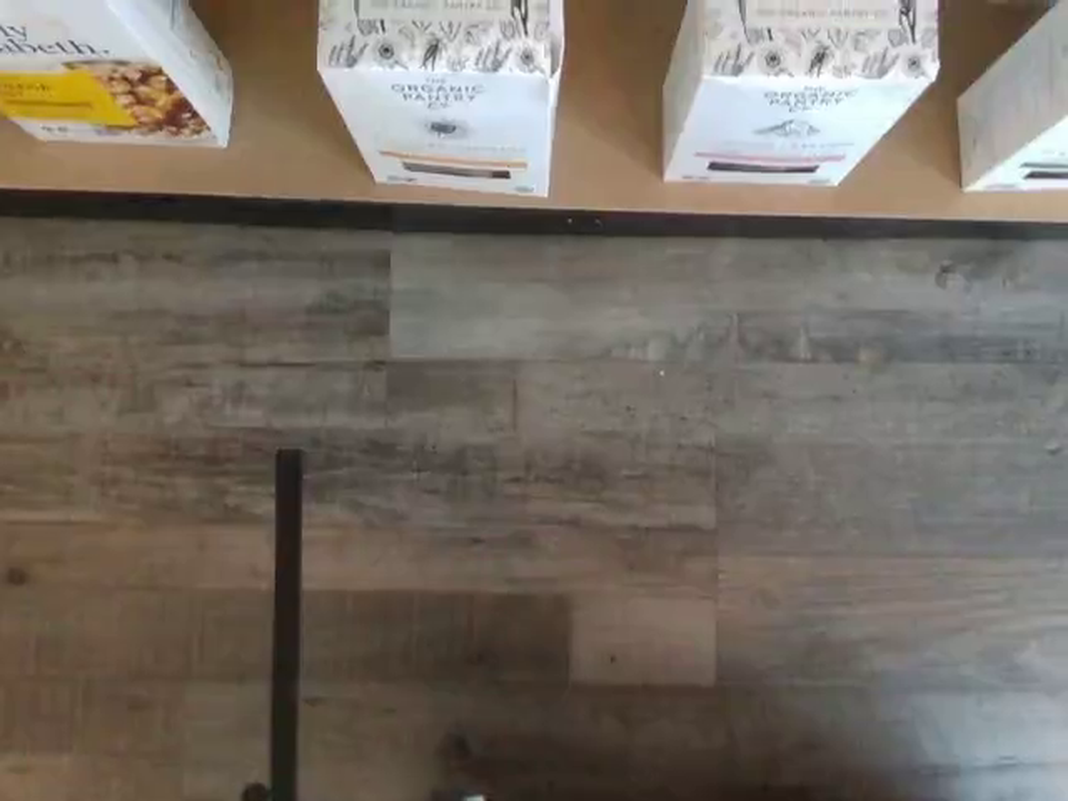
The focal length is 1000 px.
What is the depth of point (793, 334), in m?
0.759
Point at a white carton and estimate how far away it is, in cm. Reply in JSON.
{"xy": [443, 87], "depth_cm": 53.2}
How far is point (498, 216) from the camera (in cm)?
73.4
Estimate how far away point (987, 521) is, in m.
0.747
